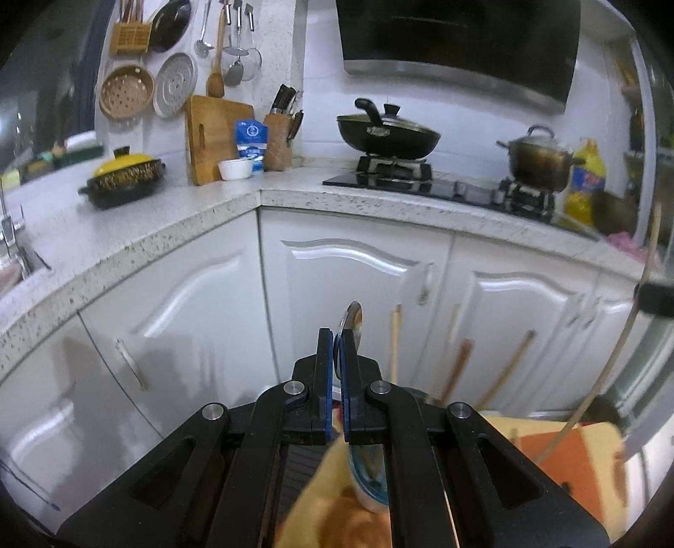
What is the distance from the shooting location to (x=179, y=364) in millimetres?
404

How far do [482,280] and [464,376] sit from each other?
31.8 centimetres

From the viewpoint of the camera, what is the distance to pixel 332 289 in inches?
25.16

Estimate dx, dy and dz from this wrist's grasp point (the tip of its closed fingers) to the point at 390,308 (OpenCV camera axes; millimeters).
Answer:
(137, 44, 483)

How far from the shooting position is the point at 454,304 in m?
0.56

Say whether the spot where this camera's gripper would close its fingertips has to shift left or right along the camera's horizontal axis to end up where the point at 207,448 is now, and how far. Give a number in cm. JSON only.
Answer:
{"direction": "left", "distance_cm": 3.3}

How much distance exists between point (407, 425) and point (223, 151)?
862 mm

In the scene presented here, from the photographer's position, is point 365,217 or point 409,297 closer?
point 365,217

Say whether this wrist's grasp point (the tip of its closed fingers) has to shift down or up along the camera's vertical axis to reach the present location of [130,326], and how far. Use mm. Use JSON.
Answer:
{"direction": "down", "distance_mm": 40}

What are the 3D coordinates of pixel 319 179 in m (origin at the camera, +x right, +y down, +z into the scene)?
(-0.038, -0.263, 0.673)

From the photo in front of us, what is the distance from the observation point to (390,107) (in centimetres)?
65.1

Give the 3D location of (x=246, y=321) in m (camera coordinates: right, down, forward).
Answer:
(-0.225, 0.117, 0.636)

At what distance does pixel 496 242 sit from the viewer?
46.2 centimetres

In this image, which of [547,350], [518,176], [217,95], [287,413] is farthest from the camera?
[217,95]

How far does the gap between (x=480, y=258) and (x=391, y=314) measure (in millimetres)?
253

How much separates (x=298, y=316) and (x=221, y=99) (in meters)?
0.78

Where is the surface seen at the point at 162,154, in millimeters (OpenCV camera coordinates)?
(-567, -403, 655)

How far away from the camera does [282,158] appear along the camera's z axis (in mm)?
854

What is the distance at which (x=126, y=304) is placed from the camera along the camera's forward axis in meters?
0.28

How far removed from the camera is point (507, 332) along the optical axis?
0.54 meters

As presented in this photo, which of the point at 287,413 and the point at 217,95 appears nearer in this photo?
the point at 287,413

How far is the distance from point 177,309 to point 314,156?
892mm

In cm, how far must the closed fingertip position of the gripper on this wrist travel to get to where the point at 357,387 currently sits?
4.9

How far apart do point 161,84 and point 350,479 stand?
109.5cm

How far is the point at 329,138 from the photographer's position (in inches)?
39.05

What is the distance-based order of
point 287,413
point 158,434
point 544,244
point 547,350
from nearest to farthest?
point 287,413
point 158,434
point 544,244
point 547,350

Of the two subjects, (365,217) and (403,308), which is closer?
(365,217)
